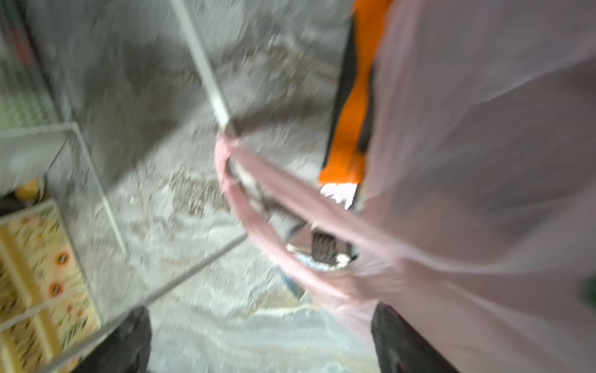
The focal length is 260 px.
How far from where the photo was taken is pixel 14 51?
1.055 feet

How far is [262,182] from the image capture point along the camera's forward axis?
16.5 centimetres

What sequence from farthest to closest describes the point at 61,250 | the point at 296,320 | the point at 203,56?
1. the point at 61,250
2. the point at 296,320
3. the point at 203,56

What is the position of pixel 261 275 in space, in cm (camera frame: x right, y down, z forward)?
(-3.2, 6.7, 21.4)

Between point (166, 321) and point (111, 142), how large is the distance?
0.231 m

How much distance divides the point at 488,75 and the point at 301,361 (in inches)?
8.38

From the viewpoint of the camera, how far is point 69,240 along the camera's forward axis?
50.4 cm

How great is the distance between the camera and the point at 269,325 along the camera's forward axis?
0.743ft

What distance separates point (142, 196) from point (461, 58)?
12.26 inches

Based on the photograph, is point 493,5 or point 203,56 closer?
point 493,5

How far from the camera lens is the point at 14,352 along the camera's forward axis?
39.8cm

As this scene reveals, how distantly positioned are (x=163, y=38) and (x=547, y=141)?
0.805 ft

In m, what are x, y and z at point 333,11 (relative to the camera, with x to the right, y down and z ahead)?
(0.017, -0.084, 0.132)

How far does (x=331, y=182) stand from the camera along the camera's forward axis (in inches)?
5.73

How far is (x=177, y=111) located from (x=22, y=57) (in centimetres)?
34.8

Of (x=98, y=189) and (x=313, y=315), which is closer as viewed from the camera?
(x=313, y=315)

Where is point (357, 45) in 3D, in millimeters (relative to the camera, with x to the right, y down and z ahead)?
(26, -59, 119)

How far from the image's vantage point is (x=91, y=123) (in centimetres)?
31.2

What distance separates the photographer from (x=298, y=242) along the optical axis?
174 millimetres

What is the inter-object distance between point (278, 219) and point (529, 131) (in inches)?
5.27

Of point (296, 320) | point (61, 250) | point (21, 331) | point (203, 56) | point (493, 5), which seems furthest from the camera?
point (61, 250)

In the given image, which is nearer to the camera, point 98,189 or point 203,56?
point 203,56

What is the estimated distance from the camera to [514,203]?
0.384 ft
